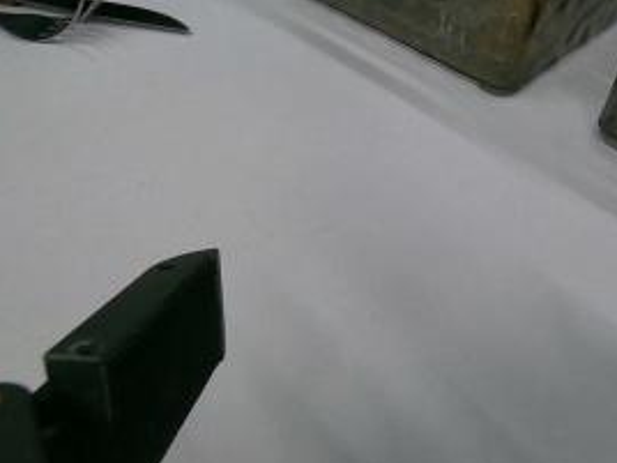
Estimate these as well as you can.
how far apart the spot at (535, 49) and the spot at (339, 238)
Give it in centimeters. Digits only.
11.6
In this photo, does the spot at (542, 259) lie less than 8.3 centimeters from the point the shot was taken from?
No.
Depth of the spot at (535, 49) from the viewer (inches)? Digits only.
7.7
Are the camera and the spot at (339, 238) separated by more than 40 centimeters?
No.
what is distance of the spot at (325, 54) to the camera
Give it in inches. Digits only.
9.5
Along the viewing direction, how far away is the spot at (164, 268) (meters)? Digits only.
0.090
